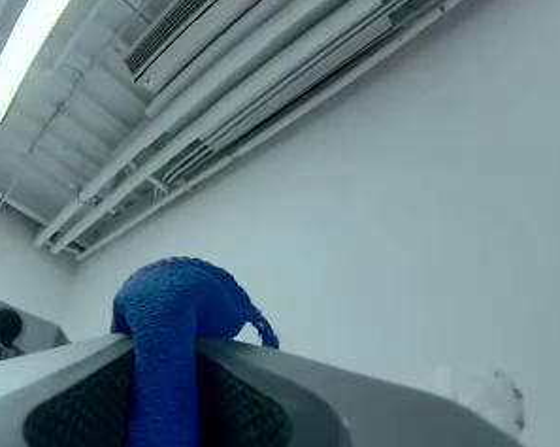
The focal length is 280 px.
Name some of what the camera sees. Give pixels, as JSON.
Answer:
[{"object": "cloth", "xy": [157, 421]}]

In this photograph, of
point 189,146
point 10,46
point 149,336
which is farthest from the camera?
point 189,146

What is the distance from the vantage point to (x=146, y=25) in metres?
1.254

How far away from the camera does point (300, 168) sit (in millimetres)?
1420

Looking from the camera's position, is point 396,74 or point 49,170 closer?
point 396,74

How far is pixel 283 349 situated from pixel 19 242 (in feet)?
8.086

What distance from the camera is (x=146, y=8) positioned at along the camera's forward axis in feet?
3.895

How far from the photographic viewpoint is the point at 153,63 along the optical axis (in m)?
1.232

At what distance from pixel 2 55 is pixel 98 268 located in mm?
1802

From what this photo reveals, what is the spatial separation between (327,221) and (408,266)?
1.203ft

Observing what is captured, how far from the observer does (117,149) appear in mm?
1694

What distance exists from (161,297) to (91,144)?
2225 mm

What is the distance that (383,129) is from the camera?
125.7 cm

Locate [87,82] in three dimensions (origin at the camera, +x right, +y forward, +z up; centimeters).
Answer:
(-117.0, 139.0, 92.2)

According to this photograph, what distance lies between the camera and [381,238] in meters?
1.040

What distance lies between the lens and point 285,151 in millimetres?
1545

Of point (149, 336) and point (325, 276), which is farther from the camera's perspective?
point (325, 276)

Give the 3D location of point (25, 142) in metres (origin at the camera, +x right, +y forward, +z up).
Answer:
(-1.925, 1.547, 0.626)
